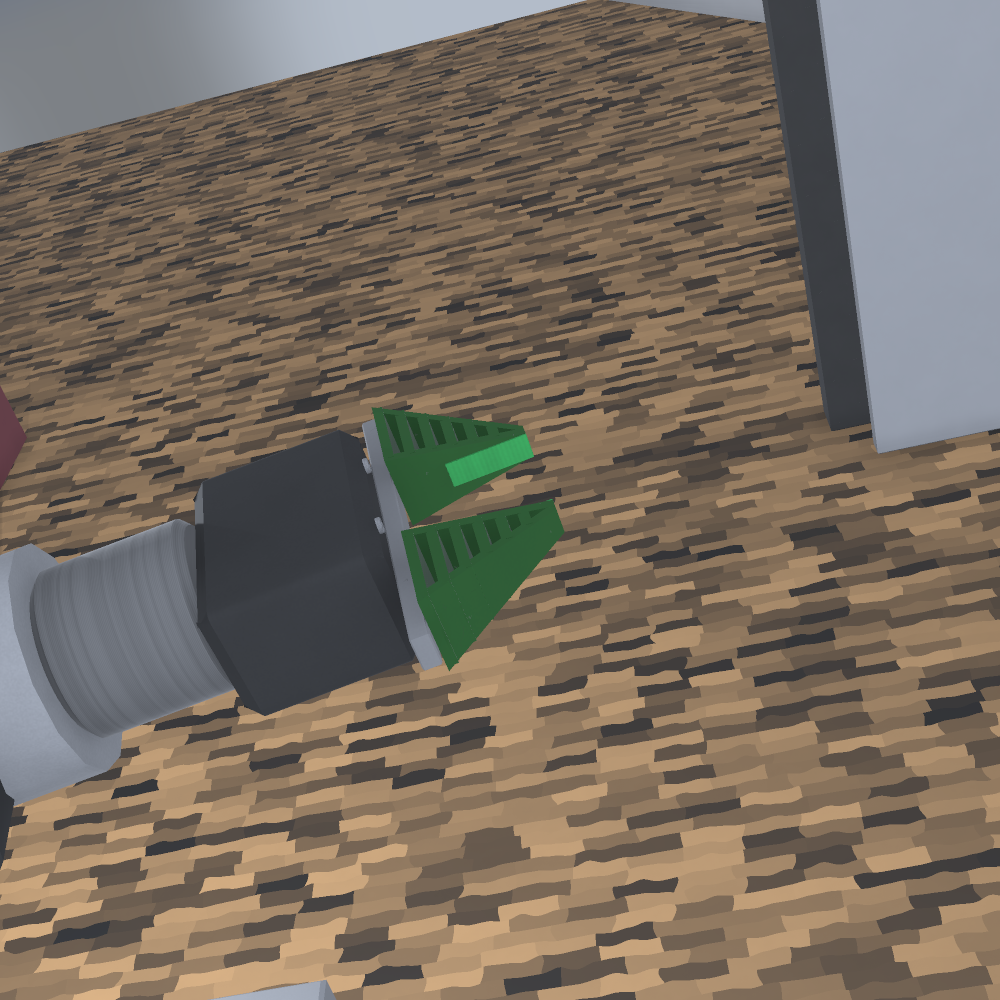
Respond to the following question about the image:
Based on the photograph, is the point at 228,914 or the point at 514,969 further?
the point at 228,914

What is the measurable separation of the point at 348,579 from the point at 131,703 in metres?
0.080

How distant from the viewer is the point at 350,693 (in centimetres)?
208.5

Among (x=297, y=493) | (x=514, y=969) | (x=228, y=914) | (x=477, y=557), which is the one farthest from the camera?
(x=228, y=914)

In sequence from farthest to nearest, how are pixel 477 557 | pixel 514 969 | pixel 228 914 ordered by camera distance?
1. pixel 228 914
2. pixel 514 969
3. pixel 477 557

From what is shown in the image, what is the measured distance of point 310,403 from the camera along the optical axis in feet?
9.352

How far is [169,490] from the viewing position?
2.708 metres

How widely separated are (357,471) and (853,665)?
5.013 feet

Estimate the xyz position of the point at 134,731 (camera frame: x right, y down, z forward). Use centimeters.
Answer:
(-54.4, 34.4, 214.0)

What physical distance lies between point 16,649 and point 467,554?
13.3cm

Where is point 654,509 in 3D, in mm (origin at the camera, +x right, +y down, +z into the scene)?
(243, 15, 2266)

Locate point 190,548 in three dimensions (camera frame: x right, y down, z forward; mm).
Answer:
(-94, 15, 439)

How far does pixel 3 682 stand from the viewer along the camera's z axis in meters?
0.414

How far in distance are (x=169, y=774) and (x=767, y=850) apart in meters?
0.865

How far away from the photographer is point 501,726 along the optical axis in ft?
6.387

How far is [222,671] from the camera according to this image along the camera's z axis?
43.2 centimetres

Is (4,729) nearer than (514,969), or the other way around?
(4,729)

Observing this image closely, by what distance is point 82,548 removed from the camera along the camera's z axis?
2.614 m

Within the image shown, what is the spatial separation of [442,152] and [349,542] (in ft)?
11.618

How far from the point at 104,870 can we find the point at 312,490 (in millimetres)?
1622

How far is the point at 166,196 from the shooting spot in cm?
410.5

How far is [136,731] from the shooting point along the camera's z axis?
7.016 feet
